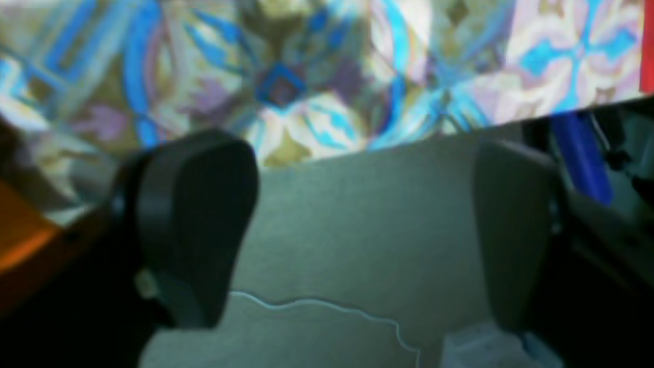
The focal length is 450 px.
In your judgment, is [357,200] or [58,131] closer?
[58,131]

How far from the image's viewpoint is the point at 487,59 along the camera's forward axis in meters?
0.162

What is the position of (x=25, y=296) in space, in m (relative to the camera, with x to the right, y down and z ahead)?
(-0.040, 0.015, 0.062)

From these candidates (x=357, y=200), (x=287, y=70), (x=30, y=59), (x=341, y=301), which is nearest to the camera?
(x=30, y=59)

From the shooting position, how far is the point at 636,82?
19.6 centimetres

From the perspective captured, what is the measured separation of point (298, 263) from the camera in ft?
3.842

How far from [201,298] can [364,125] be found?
8.8cm

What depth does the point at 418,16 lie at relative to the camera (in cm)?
14.5

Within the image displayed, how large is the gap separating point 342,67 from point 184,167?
0.256 feet

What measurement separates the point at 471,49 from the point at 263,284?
1070 mm

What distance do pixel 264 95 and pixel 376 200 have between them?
1047mm

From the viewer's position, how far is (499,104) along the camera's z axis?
17.3 centimetres

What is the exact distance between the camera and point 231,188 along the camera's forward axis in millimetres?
99

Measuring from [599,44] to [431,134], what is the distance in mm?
80

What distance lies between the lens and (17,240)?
0.121 m

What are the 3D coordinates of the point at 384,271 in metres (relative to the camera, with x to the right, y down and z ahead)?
(0.170, 0.260, 1.319)

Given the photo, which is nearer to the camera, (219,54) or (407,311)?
(219,54)

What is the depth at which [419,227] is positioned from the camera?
1.287 metres

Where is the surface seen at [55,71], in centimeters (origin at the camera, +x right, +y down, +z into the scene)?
(-6.7, -2.8, 11.6)

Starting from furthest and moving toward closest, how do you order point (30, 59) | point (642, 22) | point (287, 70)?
point (642, 22) → point (287, 70) → point (30, 59)

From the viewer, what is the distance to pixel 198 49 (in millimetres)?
126

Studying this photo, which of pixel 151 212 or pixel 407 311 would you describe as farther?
pixel 407 311

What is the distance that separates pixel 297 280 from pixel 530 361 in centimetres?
94.5
